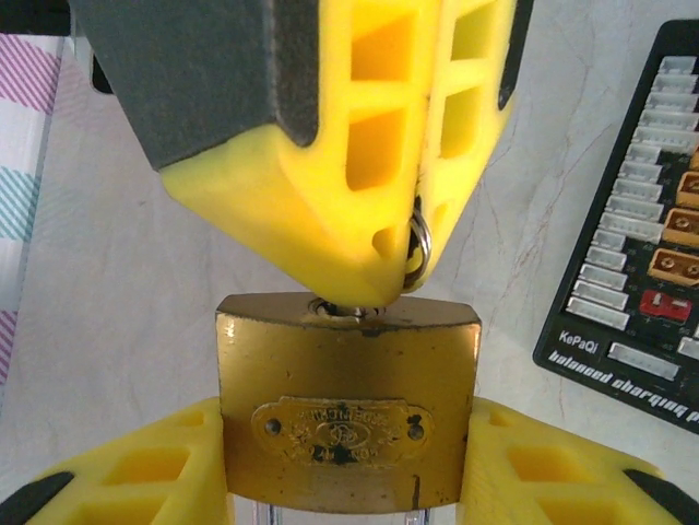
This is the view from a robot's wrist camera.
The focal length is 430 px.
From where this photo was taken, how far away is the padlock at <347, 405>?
Approximately 7.2 cm
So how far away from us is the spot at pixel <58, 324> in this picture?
Approximately 43.9 cm
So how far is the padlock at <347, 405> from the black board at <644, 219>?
Approximately 14.5 cm
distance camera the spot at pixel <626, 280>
Approximately 15.7 cm
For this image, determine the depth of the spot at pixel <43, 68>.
Approximately 57.2 cm
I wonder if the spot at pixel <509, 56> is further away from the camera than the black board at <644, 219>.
No
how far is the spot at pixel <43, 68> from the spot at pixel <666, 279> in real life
Approximately 72.1 cm
